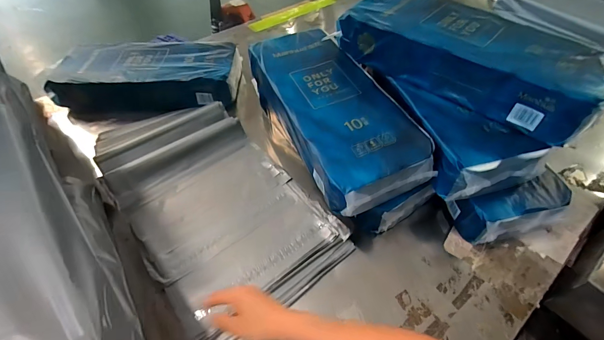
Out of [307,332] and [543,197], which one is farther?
[543,197]

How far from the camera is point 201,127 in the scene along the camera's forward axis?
0.85m

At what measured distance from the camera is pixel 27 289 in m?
0.32

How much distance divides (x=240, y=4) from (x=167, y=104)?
1.41 metres

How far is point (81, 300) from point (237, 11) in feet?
6.88

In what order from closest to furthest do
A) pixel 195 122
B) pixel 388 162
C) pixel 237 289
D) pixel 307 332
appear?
pixel 307 332, pixel 237 289, pixel 388 162, pixel 195 122

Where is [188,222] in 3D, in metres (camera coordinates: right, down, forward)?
(-0.267, 0.123, 0.722)

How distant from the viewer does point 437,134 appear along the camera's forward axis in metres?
0.59

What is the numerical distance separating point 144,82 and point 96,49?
0.904 feet

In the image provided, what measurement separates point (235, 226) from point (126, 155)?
35.3 centimetres

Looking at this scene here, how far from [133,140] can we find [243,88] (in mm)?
406

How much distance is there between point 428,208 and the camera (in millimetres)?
793

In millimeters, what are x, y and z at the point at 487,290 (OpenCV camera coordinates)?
(380, 246, 603)

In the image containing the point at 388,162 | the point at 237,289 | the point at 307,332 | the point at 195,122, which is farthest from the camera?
the point at 195,122

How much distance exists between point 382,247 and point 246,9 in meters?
1.94

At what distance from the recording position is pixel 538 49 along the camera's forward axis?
1.874 feet

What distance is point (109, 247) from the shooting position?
24.44 inches

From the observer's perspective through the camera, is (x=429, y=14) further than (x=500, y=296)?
Yes

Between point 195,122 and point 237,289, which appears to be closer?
point 237,289

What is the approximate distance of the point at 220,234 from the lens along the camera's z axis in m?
0.70

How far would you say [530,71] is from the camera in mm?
545

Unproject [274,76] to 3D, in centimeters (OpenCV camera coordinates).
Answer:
(-6.6, -22.3, 73.2)

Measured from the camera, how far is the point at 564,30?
1075 millimetres
